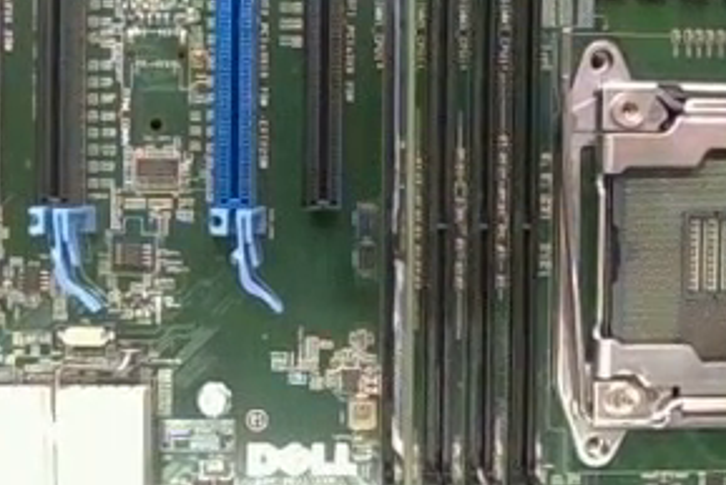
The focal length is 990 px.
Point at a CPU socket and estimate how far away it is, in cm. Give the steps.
Pixel: (719, 290)
Endpoints: (720, 84), (720, 428)
Span in pixels = 428 - 84 = 344 px
True span ~ 8.3 cm
Distance = focal length * true span / span in pixels = 990 * 8.3 / 344 = 23.9 cm
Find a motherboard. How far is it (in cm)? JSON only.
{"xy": [473, 59], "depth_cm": 23.7}
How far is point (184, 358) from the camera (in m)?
0.237
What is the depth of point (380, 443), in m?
0.240
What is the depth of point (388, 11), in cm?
23.7
